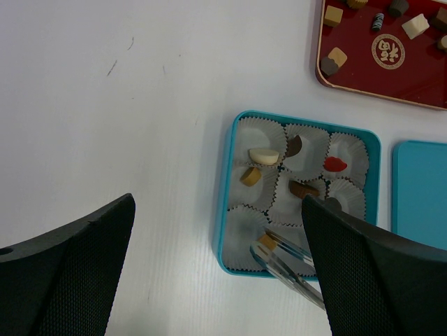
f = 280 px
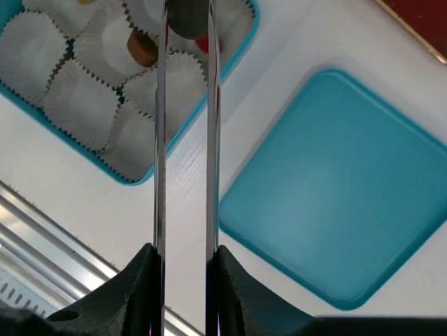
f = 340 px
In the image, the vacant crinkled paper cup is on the left.
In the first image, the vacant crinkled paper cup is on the right.
